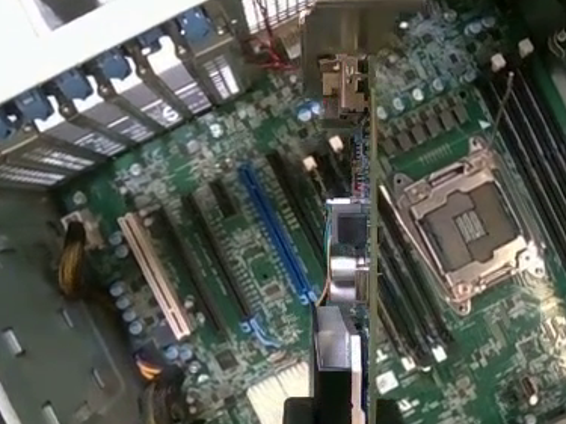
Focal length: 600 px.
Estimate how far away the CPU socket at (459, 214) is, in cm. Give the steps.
True size ≈ 8.2 cm
Edges: (439, 171), (492, 285)
Size in the image = sqrt((492 - 439)^2 + (285 - 171)^2) = 126 px
Distance = focal length * true size / size in the image = 600 * 8.2 / 126 = 39.0 cm
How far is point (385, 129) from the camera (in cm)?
38.6
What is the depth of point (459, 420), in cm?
39.4
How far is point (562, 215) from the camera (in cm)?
38.7
